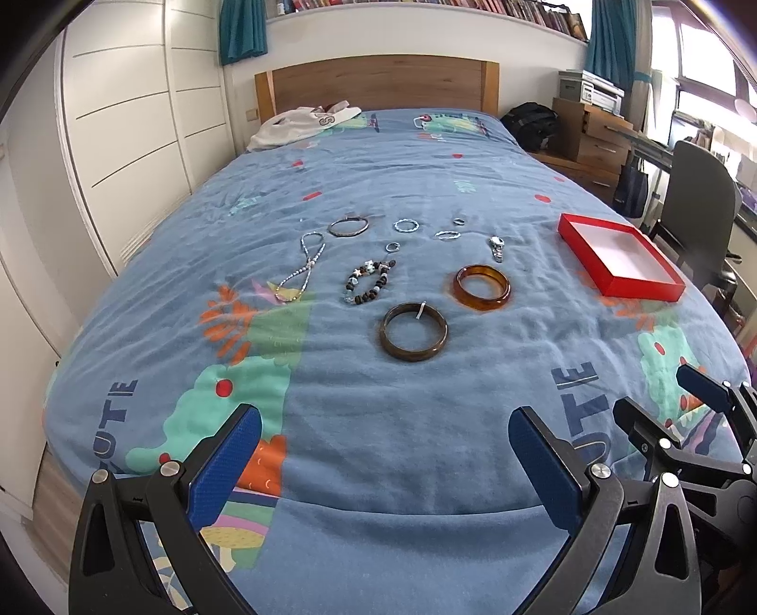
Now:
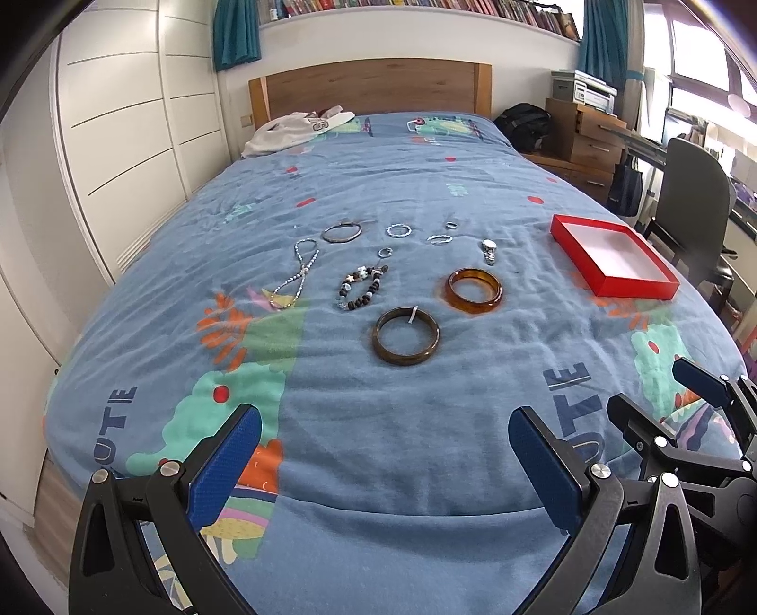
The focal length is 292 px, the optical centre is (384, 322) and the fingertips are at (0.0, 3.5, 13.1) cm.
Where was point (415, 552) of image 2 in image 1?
[418, 555]
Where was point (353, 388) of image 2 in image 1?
[360, 384]
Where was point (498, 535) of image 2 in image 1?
[503, 534]
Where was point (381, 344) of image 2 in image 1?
[389, 339]
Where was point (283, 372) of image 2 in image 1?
[288, 366]
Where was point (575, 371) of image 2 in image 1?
[583, 370]
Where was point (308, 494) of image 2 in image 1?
[312, 493]
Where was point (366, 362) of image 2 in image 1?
[373, 357]
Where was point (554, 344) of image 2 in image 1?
[562, 343]
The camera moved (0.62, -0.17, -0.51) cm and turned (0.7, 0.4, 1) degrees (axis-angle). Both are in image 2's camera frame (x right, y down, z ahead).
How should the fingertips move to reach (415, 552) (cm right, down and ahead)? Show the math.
Same point in image 1: (418, 555)
Lens distortion: too large to triangulate
Depth by eye ≈ 16.7 cm
Right of the camera ≈ 2.3 cm
Down from the camera ≈ 17.2 cm
From the fingertips = (right, down, depth) - fingertips = (2.3, 17.2, 16.7) - (0.0, 3.5, 13.1) = (2.3, 13.7, 3.6) cm
Would closing now pinch that exact spot? no
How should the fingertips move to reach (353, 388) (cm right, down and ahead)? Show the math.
Same point in image 1: (360, 384)
Lens distortion: small
Corrected for the turn = (360, 384) rotated by (-0.7, -0.4, -1) degrees = (359, 388)
Disparity in x = 359 - 353 = 6 px, too small to triangulate
Depth by eye ≈ 27.3 cm
Right of the camera ≈ -3.0 cm
Down from the camera ≈ 6.3 cm
From the fingertips = (right, down, depth) - fingertips = (-3.0, 6.3, 27.3) - (0.0, 3.5, 13.1) = (-3.0, 2.8, 14.2) cm
Would closing now pinch that exact spot? no
